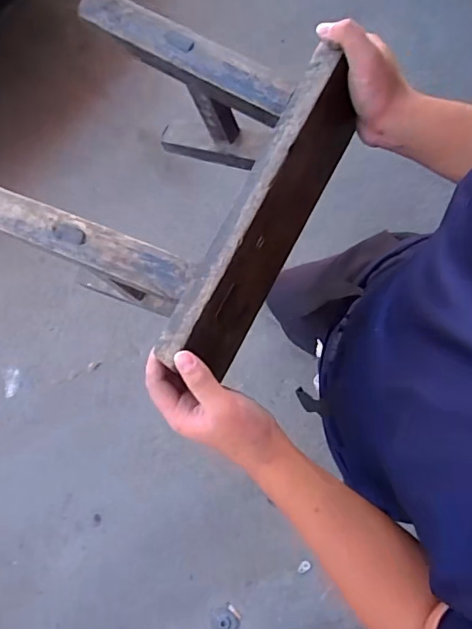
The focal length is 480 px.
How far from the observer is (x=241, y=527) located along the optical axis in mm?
1421

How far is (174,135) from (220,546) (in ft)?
3.920

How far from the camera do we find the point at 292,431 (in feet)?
4.895

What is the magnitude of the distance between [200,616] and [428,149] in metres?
1.418

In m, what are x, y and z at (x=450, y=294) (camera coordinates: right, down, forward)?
(0.130, -0.012, 0.287)

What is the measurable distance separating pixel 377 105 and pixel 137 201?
1.391 metres

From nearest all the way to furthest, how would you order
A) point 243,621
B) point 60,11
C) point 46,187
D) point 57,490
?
point 243,621
point 57,490
point 46,187
point 60,11

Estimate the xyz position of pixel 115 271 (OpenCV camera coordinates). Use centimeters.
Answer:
(-11.1, -3.9, 44.7)

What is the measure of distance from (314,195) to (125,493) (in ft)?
3.973

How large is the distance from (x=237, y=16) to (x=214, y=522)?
1876 mm

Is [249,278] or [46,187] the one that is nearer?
[249,278]

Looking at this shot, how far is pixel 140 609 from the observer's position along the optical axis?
1.392 m

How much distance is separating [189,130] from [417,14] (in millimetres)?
1706

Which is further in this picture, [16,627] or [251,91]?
[16,627]

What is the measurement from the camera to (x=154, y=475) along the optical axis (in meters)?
1.467

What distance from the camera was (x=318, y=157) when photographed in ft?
1.765

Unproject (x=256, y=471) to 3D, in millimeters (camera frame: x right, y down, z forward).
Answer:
(18, 142, 424)

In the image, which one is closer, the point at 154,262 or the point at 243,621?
the point at 154,262

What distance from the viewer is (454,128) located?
0.473m

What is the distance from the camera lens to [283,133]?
44.8cm

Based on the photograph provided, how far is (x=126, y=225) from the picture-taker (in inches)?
67.88

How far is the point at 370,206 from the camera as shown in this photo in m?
1.626

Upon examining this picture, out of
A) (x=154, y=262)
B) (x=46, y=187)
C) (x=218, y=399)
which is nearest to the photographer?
(x=218, y=399)
